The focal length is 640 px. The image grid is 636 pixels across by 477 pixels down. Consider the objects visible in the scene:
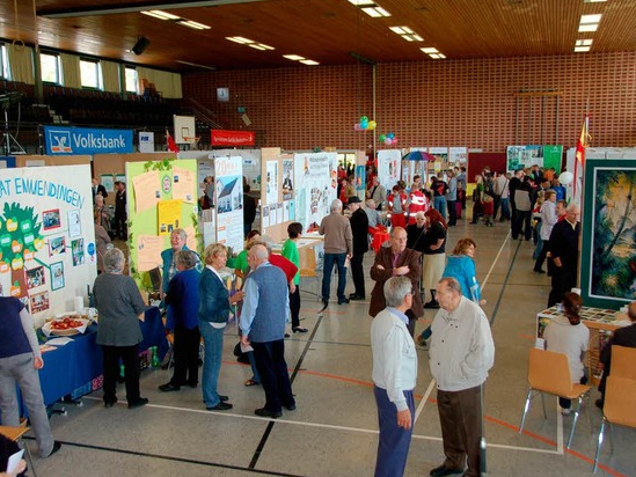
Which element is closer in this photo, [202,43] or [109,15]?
[109,15]

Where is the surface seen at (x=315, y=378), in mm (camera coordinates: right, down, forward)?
(-24, 1395, 6369)

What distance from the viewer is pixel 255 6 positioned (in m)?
12.8

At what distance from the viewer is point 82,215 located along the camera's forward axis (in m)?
6.38

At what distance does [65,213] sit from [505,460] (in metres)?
4.48

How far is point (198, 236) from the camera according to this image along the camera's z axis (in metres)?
8.06

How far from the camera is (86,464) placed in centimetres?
463

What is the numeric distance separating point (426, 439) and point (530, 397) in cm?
90

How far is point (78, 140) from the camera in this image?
1153cm

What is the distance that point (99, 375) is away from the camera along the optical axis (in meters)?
5.84

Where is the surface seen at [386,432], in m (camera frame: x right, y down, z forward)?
(0.40, 1.15, 3.78)

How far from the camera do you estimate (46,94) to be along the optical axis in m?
19.0

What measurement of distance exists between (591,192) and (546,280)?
4.50 m

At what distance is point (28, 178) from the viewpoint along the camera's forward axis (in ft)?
18.4

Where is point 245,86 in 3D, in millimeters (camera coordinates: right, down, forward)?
(-2989, -6238, 26006)

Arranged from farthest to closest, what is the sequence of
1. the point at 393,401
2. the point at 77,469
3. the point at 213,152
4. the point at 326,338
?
the point at 213,152, the point at 326,338, the point at 77,469, the point at 393,401

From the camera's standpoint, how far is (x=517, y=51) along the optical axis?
815 inches

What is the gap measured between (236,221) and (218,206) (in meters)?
0.68

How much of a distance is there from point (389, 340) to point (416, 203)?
8.75 m

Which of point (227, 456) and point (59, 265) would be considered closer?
point (227, 456)

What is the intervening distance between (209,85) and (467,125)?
35.7 feet

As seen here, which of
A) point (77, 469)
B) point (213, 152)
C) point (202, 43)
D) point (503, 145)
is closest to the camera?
point (77, 469)
